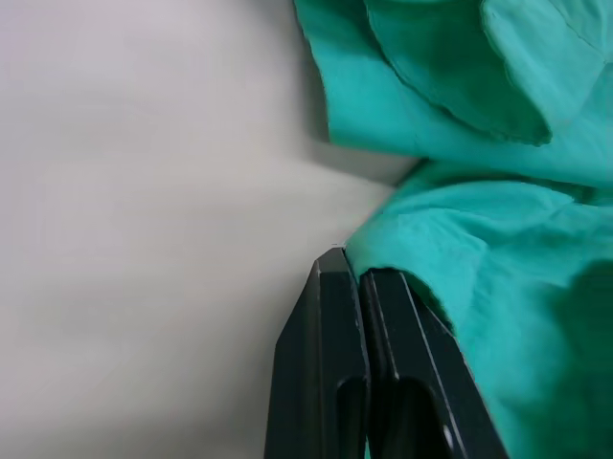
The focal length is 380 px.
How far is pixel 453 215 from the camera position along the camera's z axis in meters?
0.10

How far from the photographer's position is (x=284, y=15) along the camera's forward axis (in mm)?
110

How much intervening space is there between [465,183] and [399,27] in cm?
4.8

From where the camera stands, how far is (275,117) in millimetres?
104

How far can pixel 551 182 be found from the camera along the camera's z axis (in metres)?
0.12

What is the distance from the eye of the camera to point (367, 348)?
0.207ft

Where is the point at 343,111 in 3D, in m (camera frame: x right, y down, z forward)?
(0.010, -0.031, 0.101)

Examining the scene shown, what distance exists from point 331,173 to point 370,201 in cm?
1.3

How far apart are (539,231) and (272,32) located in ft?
0.33

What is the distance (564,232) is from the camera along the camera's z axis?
0.384ft

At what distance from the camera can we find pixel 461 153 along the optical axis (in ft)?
0.36

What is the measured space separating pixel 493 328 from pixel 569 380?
28 millimetres

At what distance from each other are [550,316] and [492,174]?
0.05 meters

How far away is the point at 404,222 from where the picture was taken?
0.297ft

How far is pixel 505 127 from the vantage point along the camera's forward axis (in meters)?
0.11

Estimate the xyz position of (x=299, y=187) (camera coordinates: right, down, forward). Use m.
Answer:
(-0.002, -0.011, 0.103)

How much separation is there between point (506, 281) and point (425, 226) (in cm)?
4.1

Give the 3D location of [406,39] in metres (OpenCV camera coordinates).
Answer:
(0.028, -0.053, 0.106)
